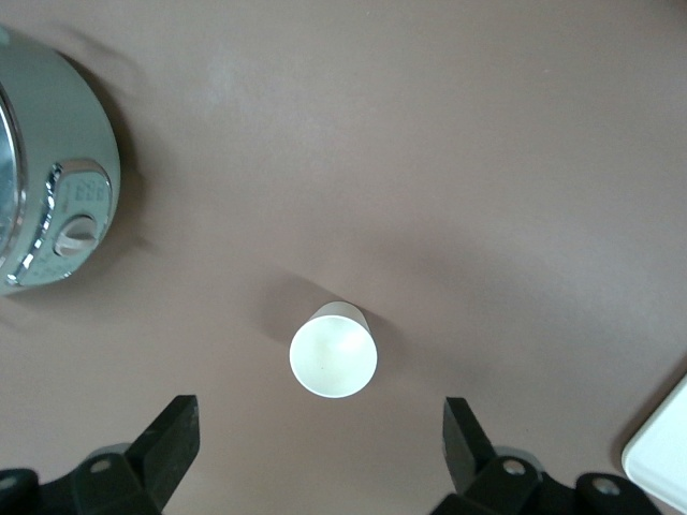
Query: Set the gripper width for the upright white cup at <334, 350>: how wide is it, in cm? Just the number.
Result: 8.0
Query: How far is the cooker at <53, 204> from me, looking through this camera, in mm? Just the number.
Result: 319
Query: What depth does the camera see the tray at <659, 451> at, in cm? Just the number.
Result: 44.3
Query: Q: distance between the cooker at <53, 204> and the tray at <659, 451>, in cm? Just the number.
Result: 62.8
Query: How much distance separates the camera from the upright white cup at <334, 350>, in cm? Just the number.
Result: 37.2
